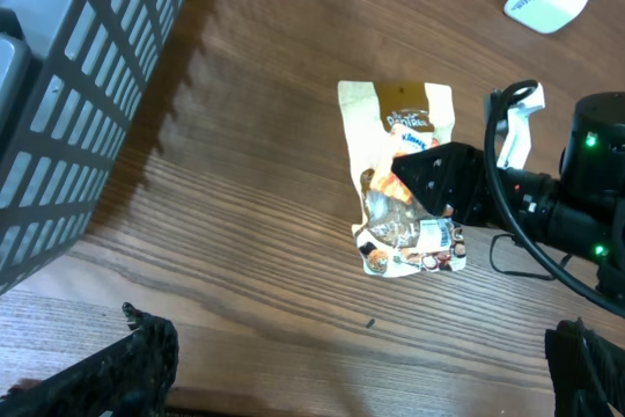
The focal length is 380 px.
(1) Euclidean distance, fingertips → the packet located at (398, 114), in mm?
Solution: approx. 373 millimetres
